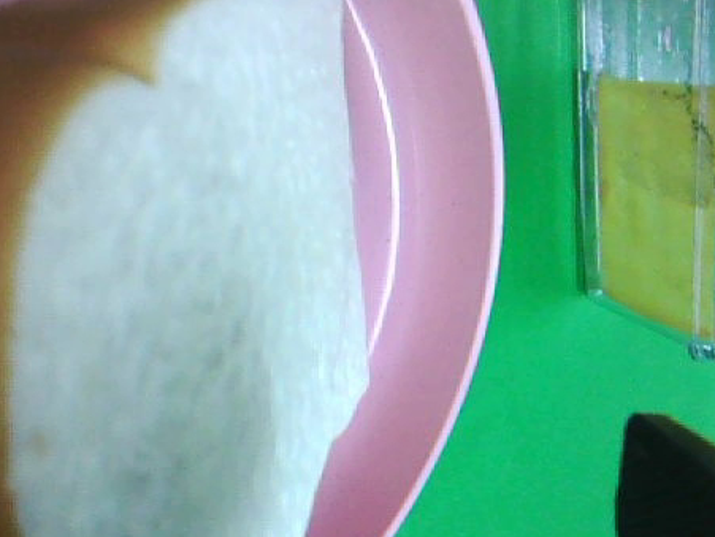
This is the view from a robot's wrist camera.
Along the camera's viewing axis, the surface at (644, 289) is 25.9 cm out.
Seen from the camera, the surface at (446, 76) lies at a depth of 18.6 cm.
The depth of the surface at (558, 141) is 25.6 cm.
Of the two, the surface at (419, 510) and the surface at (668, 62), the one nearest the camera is the surface at (668, 62).
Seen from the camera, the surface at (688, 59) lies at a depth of 21.5 cm.
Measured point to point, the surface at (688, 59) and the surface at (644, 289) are 7.7 cm apart.
